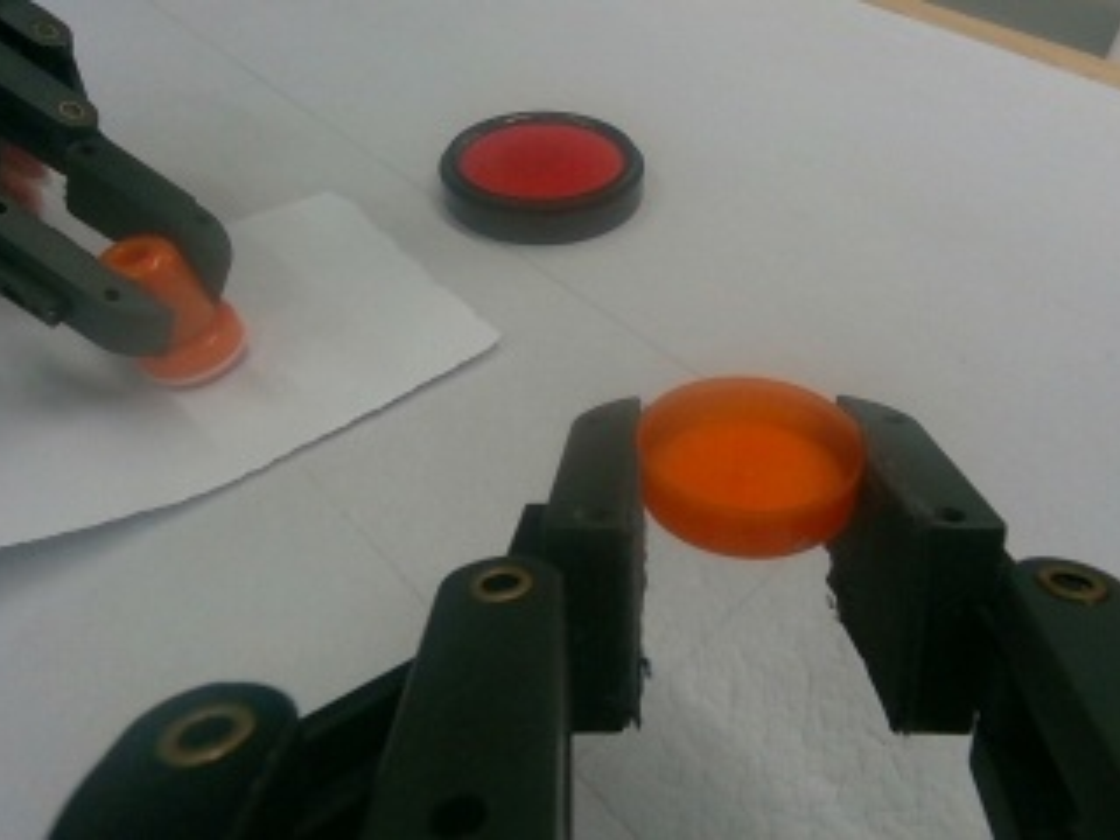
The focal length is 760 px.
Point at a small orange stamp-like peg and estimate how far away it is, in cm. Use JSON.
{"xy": [145, 257], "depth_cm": 17.9}
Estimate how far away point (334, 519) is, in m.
0.167
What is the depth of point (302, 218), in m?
0.247
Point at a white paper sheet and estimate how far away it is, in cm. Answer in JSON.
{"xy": [71, 446], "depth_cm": 17.7}
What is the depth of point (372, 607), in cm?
15.3
